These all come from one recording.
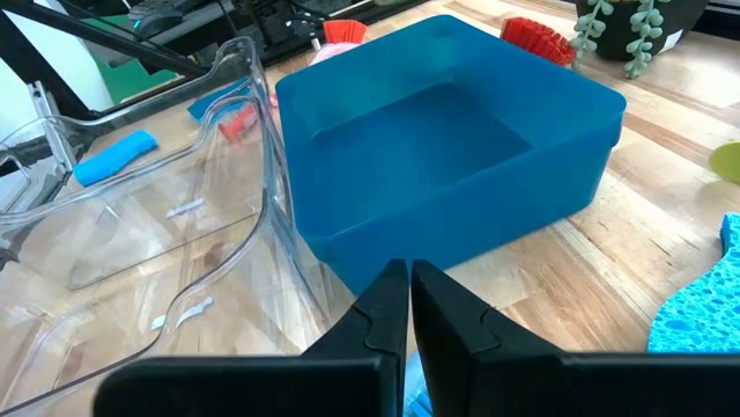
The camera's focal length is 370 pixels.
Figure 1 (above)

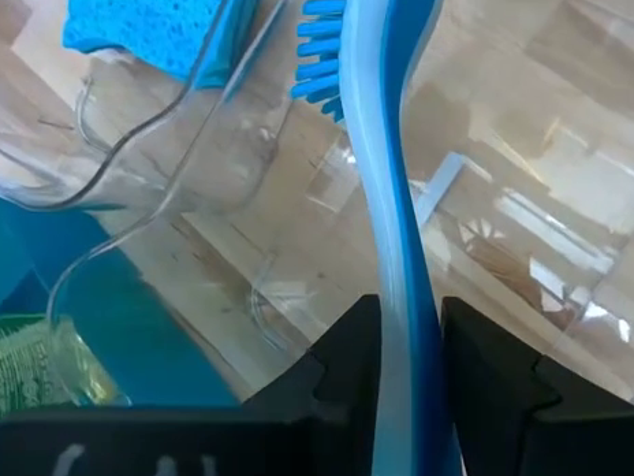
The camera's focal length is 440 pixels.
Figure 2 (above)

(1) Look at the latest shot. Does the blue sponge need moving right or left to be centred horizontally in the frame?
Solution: right
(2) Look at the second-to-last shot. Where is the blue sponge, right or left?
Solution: right
